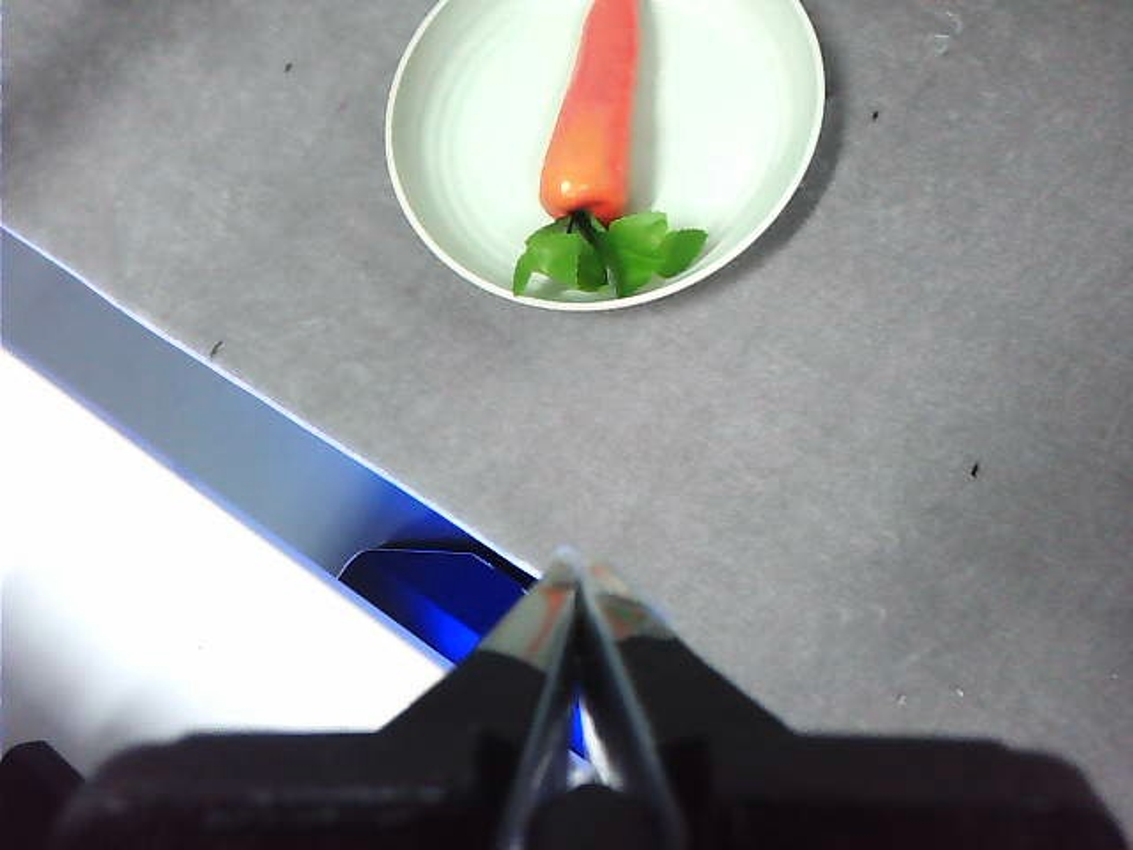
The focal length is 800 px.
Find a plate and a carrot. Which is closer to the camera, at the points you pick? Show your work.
Plate: pixel (730, 71), depth ~ 37.5 cm
Carrot: pixel (588, 151), depth ~ 33.9 cm
Compare the depths: 33.9 < 37.5
Closer to the camera: carrot
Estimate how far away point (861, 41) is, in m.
0.37
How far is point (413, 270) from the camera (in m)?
0.38
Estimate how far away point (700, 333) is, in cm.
35.1
